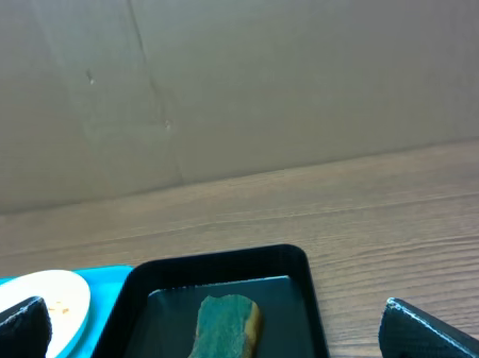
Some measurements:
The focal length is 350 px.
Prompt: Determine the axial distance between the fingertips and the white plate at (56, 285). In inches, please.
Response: The white plate at (56, 285) is 9.8 in ahead.

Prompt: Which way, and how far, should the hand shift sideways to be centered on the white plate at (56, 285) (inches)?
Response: Close to 7.3 in left.

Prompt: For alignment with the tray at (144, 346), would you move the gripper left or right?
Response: Confirmed: left.

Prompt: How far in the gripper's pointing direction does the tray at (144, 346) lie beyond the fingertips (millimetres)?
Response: Roughly 160 mm ahead of the tips.

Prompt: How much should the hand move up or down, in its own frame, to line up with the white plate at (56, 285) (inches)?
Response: Shift 7.9 in down.

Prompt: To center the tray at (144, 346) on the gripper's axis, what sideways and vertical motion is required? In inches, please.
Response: You'd move 2.6 in left and 7.8 in down.

